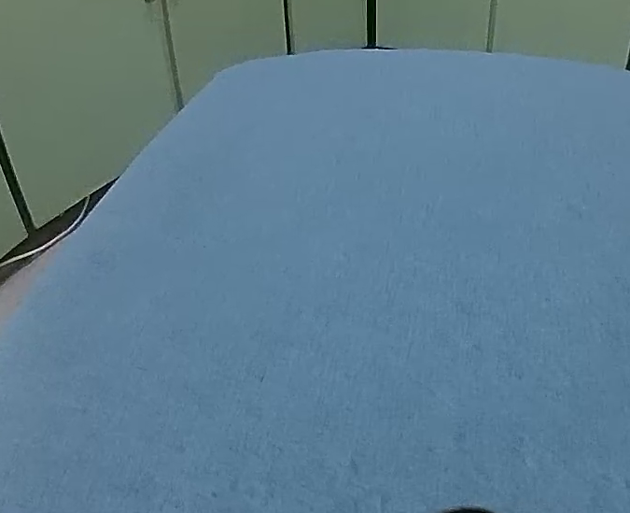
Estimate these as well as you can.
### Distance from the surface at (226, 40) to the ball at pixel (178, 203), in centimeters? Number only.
not in this picture

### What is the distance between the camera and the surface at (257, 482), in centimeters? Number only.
14.2

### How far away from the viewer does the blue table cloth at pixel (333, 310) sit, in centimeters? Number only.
19.2

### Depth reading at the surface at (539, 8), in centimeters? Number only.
161.3

